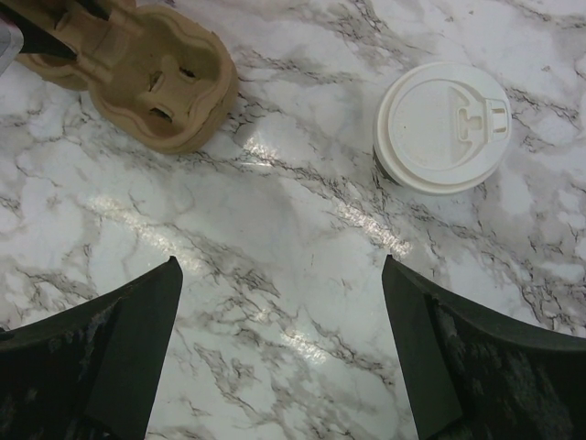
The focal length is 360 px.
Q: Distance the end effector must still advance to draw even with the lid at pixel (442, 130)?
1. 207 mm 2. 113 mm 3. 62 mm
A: 2.
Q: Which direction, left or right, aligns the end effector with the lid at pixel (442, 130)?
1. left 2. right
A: 2.
